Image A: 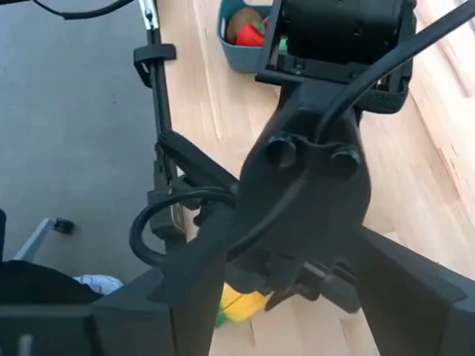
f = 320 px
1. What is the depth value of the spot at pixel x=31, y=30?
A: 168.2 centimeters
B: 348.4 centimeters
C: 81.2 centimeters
A
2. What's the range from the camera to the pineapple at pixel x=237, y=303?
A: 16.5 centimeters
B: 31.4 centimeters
B
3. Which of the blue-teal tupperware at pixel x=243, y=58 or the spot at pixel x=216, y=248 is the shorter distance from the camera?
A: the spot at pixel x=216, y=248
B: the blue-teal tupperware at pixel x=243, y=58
A
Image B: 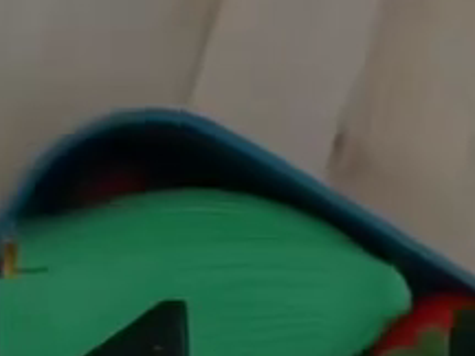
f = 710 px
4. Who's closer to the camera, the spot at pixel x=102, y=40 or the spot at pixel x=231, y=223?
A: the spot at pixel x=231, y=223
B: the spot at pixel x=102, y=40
A
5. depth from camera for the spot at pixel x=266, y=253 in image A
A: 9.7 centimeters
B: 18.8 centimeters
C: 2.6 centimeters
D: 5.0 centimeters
B
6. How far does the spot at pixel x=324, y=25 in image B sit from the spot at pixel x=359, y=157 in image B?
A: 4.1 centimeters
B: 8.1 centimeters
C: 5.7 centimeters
A
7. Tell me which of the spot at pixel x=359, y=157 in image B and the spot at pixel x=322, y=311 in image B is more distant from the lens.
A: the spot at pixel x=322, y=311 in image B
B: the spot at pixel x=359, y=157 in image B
B
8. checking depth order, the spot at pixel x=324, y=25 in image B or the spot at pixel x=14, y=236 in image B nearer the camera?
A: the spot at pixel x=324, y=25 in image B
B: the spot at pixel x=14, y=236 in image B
B
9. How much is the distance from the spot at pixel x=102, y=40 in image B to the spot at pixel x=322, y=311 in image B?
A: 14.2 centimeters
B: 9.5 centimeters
B
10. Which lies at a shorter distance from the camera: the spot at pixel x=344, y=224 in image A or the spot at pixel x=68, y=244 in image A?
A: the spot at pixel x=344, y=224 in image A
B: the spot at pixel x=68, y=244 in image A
A
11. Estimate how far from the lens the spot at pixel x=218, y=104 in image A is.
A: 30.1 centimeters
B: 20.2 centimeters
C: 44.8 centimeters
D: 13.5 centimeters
C
